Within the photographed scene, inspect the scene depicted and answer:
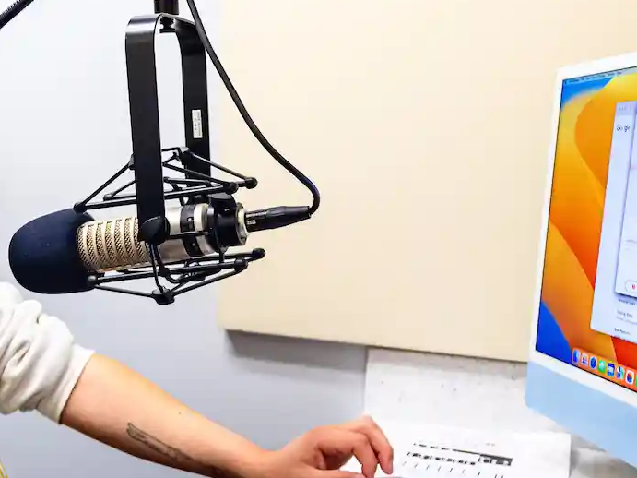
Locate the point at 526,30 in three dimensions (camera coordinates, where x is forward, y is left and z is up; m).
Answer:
(1.04, -0.28, 0.28)

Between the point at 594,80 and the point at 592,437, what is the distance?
1.26 ft

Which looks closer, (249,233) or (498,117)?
(249,233)

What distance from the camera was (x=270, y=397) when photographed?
4.12ft

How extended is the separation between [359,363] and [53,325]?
47cm

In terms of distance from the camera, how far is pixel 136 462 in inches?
53.1

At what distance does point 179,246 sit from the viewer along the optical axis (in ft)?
1.60

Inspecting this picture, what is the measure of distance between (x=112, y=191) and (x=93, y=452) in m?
0.96

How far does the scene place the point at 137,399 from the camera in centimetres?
104

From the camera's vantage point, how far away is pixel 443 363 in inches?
45.4

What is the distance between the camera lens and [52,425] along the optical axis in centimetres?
139

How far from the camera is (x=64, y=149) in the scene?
1300 mm

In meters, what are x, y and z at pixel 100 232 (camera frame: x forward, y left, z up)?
(0.51, 0.15, 0.00)

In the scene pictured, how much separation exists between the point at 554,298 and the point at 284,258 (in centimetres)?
44

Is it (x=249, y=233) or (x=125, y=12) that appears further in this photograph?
(x=125, y=12)

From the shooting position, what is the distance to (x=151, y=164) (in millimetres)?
471

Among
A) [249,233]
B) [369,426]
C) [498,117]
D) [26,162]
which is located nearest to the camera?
[249,233]

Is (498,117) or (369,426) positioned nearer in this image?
(369,426)

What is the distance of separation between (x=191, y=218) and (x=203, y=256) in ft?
0.10

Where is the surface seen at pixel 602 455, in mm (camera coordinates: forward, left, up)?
(1041, -377, -289)

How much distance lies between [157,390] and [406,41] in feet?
2.00

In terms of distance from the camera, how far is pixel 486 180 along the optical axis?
108 centimetres

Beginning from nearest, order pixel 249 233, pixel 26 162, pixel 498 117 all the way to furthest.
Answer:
pixel 249 233
pixel 498 117
pixel 26 162
